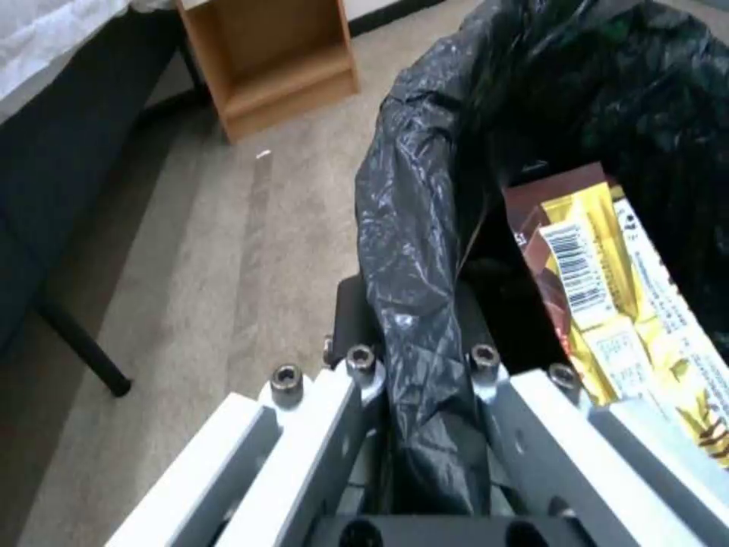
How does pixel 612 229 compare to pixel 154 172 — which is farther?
pixel 154 172

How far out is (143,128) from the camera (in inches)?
53.45

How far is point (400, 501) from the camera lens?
8.8 centimetres

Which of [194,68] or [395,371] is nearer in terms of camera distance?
[395,371]

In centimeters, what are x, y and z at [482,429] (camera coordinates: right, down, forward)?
(3.0, 3.0, 9.2)

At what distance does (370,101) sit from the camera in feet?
3.386

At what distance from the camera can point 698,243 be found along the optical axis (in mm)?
183

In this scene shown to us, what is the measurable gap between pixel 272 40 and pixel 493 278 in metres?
1.243

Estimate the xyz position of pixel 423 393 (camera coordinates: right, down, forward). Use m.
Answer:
(0.014, 0.022, 0.087)

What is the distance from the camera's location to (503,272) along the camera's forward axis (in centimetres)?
19.5

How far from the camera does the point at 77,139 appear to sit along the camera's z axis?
1.983 feet

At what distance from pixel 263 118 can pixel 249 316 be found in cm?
59.8

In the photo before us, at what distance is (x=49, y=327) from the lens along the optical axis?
0.763 m

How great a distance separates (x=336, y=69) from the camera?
41.38 inches

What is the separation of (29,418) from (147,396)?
0.225 m

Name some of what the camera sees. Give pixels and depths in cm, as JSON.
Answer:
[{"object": "black bag", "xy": [424, 229], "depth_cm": 10.5}, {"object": "bin", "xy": [425, 205], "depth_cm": 10.7}]

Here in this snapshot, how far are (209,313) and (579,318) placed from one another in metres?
0.633

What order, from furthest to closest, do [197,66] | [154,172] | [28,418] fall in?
[197,66] → [154,172] → [28,418]
